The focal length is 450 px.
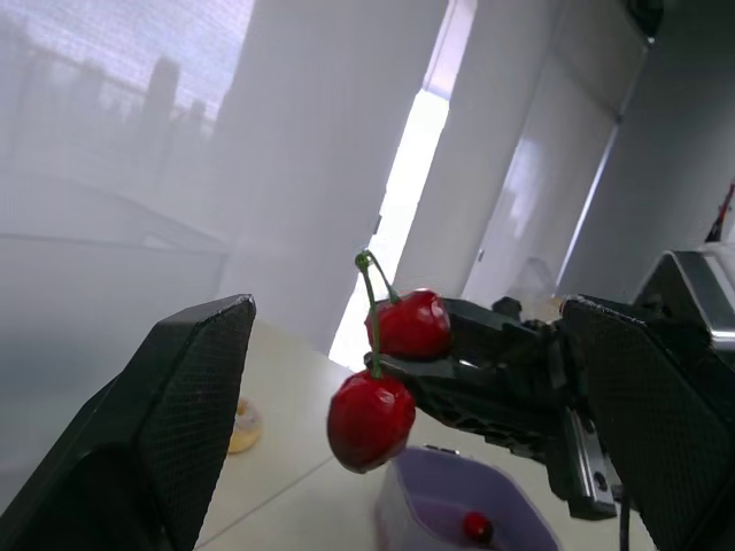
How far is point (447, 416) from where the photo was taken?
0.495 ft

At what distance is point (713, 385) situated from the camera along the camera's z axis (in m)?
0.061

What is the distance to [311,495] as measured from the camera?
0.460m

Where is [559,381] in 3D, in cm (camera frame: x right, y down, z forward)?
(6.8, 3.8, 16.0)

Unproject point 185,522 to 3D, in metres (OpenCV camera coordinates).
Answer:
(-0.027, 0.036, 0.065)

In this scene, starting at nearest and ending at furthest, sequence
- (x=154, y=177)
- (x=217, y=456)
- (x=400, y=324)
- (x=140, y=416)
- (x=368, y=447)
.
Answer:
(x=140, y=416), (x=217, y=456), (x=368, y=447), (x=400, y=324), (x=154, y=177)

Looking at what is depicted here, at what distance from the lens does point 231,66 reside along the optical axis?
833 mm

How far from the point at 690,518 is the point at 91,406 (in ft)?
0.277

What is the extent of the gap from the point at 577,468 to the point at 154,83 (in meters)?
0.815

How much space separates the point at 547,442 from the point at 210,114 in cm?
83.9

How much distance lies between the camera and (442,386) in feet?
0.467

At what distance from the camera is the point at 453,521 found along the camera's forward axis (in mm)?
468

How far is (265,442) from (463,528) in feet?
0.775

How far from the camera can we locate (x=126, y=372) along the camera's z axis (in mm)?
64

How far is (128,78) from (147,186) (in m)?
0.171

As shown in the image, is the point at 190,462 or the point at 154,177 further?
the point at 154,177

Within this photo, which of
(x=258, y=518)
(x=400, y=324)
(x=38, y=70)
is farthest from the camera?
(x=38, y=70)

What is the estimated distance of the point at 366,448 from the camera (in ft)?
0.377

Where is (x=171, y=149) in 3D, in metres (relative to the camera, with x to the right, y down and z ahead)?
(-0.347, -0.220, 0.794)

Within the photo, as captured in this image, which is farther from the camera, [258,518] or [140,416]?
[258,518]

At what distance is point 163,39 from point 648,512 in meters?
0.862

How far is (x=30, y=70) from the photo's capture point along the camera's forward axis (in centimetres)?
59.6

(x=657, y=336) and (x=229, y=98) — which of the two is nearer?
(x=657, y=336)
